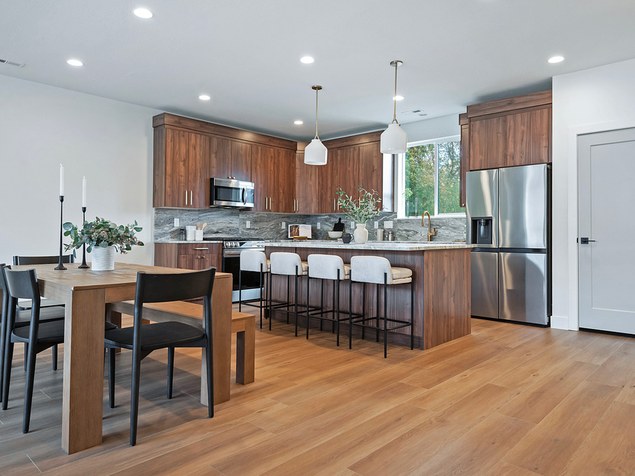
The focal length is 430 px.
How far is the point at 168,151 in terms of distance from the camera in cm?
550

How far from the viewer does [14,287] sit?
210 centimetres

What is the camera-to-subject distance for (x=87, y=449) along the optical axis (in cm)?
185

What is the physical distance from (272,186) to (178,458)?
5249 mm

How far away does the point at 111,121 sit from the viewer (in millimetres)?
5302

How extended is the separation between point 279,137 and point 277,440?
5846 millimetres

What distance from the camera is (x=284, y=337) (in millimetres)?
3927

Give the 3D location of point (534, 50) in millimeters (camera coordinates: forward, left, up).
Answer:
(3726, -1921, 1655)

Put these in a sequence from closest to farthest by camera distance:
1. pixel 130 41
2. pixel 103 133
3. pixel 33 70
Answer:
pixel 130 41, pixel 33 70, pixel 103 133

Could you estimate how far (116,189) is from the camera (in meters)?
5.35

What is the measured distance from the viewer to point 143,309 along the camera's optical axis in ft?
9.29

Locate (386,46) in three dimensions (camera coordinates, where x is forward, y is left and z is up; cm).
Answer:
(369, -60, 166)

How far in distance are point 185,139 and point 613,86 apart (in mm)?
4845

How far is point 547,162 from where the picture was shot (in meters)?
4.41

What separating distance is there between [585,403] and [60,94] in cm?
567

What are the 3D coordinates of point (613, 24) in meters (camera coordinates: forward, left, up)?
(3.25, -2.29, 1.65)

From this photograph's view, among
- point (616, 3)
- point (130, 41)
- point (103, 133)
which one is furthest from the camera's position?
point (103, 133)

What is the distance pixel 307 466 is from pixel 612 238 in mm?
3767

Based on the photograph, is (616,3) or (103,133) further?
(103,133)

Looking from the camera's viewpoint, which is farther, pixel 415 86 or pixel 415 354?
pixel 415 86

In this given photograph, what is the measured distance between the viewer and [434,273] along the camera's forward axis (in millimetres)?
3606

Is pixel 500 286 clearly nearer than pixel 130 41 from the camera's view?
No

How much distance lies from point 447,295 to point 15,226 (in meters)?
4.44
